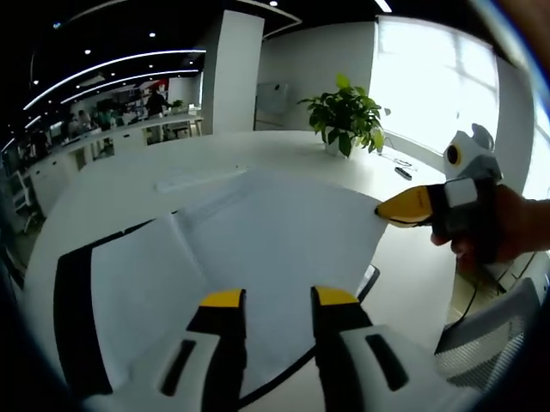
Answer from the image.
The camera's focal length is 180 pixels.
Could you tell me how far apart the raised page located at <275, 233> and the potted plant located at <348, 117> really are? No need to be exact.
~60 cm

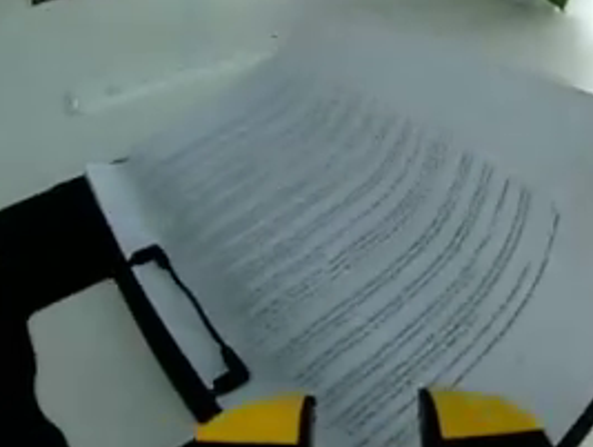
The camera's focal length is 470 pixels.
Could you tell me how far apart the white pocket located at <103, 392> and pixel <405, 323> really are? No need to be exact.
~14 cm

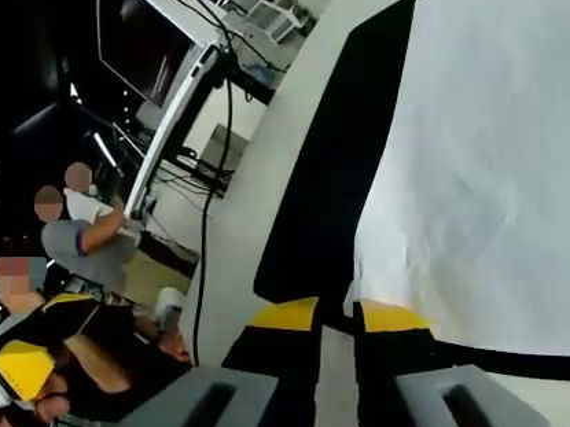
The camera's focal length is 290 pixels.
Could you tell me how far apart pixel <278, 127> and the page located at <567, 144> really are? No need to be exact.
~32 cm

